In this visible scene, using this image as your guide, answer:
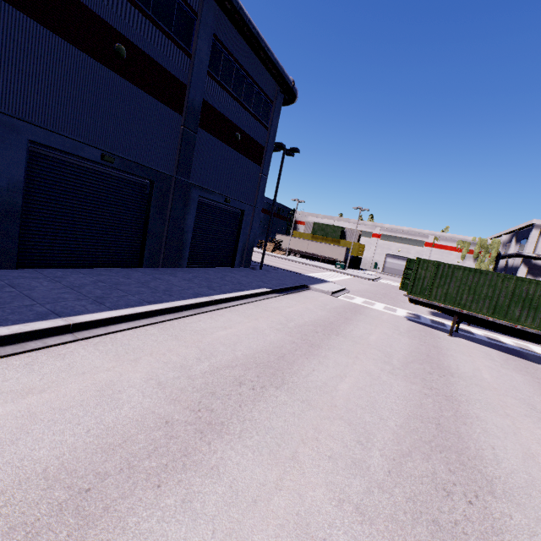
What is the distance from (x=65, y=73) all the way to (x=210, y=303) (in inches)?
373

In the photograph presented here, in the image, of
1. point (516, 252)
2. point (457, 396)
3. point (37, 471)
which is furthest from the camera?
point (516, 252)

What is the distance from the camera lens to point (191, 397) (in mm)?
4914

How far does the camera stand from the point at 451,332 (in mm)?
13742

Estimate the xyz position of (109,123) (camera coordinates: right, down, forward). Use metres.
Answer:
(-6.52, -5.93, 10.95)

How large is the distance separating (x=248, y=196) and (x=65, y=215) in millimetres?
12046

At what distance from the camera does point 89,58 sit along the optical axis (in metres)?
9.85

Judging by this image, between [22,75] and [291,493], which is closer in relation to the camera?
[291,493]

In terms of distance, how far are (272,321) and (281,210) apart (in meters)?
57.9

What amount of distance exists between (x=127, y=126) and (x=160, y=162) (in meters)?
2.07

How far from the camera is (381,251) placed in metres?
62.6

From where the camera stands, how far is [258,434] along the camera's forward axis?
4344 millimetres

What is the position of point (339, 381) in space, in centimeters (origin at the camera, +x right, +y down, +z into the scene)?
(170, 274, 666)

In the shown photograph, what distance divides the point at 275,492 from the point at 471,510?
2781 mm

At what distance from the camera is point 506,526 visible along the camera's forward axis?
11.9ft

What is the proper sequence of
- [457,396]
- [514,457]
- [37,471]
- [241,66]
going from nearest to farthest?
[37,471] < [514,457] < [457,396] < [241,66]

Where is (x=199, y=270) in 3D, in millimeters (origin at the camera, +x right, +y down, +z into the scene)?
(-4275, 25, 16188)

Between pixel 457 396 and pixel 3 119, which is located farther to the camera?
pixel 3 119

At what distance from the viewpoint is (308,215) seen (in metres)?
70.6

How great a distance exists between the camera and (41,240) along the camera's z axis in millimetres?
10195

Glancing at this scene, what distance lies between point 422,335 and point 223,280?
408 inches

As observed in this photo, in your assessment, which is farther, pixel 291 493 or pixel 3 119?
pixel 3 119

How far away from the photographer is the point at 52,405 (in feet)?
13.4
